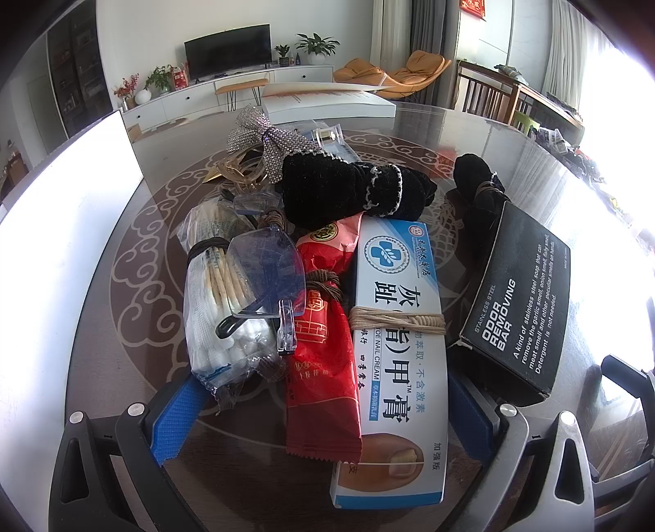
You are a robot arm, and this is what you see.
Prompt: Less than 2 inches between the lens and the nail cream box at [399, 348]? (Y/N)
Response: N

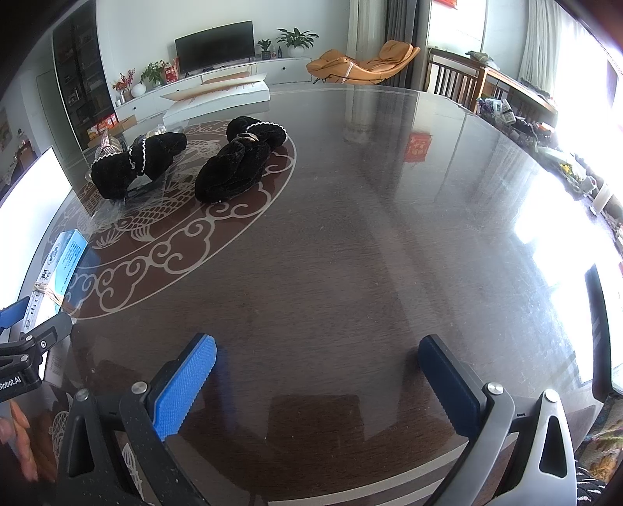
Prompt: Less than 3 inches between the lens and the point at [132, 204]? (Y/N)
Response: N

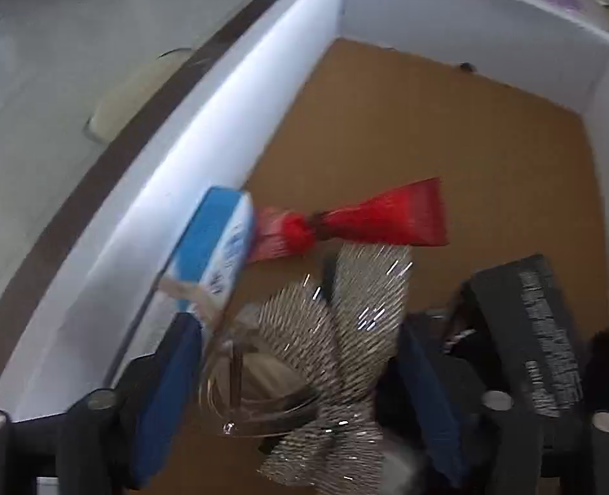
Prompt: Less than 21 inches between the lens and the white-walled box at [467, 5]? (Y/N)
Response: Y

